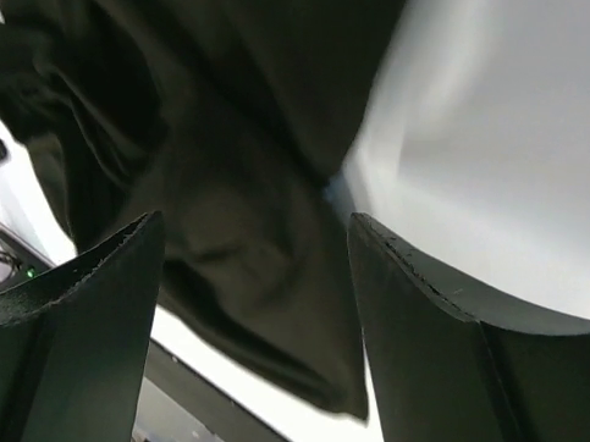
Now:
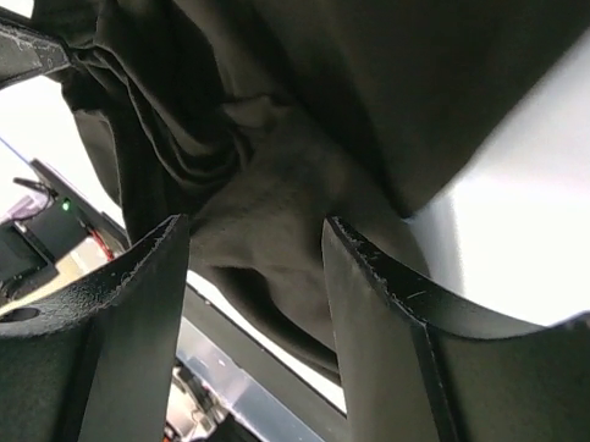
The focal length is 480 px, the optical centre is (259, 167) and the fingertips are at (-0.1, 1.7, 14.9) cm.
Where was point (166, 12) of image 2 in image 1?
[102, 30]
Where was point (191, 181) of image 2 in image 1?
[132, 184]
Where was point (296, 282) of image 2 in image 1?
[234, 273]
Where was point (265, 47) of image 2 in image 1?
[183, 40]
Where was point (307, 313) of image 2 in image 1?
[250, 305]
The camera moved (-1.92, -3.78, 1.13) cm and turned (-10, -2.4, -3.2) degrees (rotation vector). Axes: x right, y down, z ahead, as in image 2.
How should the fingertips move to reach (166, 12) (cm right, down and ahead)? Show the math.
Match in image 1: (102, 30)
Lens distortion: small
With the camera's turn undone = (102, 30) rotated by (10, 2.4, 3.2) degrees = (125, -73)
Shift in y = -73 - 12 = -85 px
Pixels from centre = -73 - 167 = -240 px
Depth = (focal length * move down - pixels from centre * move ahead) / shift = (480 * (-3.78) - (-240) * 1.13) / (-85) = (-1814.4 - (-271.2)) / (-85) = -1543.2 / (-85) = 18.2 cm
Right of the camera = (x - centre x) * depth / focal length = (166 - 259) * 18.2 / 480 = -3.5 cm
Down from the camera = (y - centre y) * depth / focal length = (12 - 167) * 18.2 / 480 = -5.9 cm
Offset = (right, down, depth) - fingertips = (-3.5, -5.9, 18.2) - (-0.1, 1.7, 14.9) = (-3.4, -7.6, 3.3) cm
Would closing now pinch that exact spot? no
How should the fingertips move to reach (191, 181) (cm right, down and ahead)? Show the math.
Match in image 1: (132, 184)
Lens distortion: small
With the camera's turn undone = (132, 184) rotated by (10, 2.4, 3.2) degrees = (154, 93)
Shift in y = 93 - 181 = -88 px
Pixels from centre = 93 - 167 = -74 px
Depth = (focal length * move down - pixels from centre * move ahead) / shift = (480 * (-3.78) - (-74) * 1.13) / (-88) = (-1814.4 - (-83.62)) / (-88) = -1730.78 / (-88) = 19.7 cm
Right of the camera = (x - centre x) * depth / focal length = (191 - 259) * 19.7 / 480 = -2.8 cm
Down from the camera = (y - centre y) * depth / focal length = (181 - 167) * 19.7 / 480 = 0.6 cm
Offset = (right, down, depth) - fingertips = (-2.8, 0.6, 19.7) - (-0.1, 1.7, 14.9) = (-2.7, -1.1, 4.8) cm
Would closing now pinch that exact spot? no
